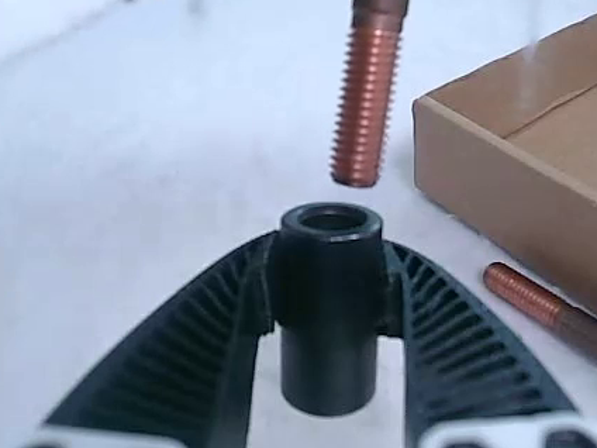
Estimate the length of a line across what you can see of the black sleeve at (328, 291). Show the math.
Actual size: about 4.3 cm
Edge pixels: (328, 203), (328, 416)
Size in the image = 416 - 203 = 213 px
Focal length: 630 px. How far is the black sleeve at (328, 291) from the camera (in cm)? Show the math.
Depth = focal length * actual size / size in the image = 630 * 4.3 / 213 = 12.7 cm
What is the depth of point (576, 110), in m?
0.314
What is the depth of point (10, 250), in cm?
26.0
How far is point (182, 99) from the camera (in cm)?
35.9
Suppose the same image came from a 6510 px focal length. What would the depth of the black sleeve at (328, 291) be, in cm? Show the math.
Depth = focal length * actual size / size in the image = 6510 * 4.3 / 213 = 131.4 cm
